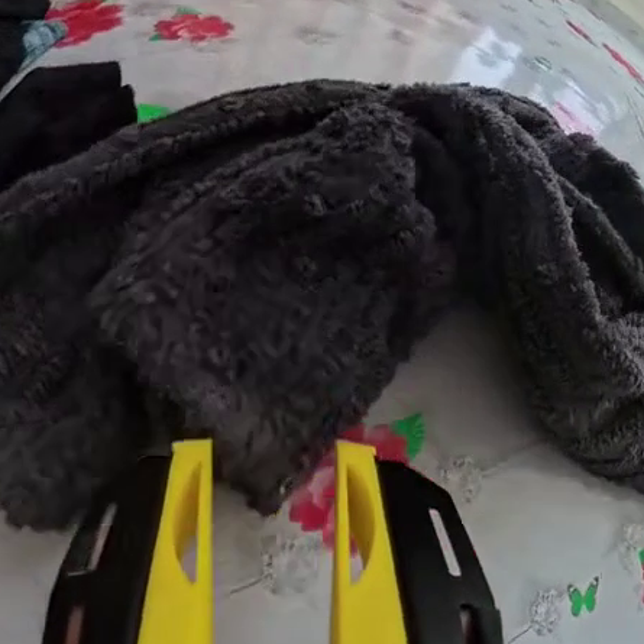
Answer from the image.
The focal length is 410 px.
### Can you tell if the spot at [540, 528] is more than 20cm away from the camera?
yes

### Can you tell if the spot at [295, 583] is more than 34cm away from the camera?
no

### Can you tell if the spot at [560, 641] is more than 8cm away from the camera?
yes

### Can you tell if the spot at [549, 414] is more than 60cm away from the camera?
no

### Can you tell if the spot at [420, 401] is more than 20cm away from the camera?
yes

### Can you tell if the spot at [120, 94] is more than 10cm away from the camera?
yes

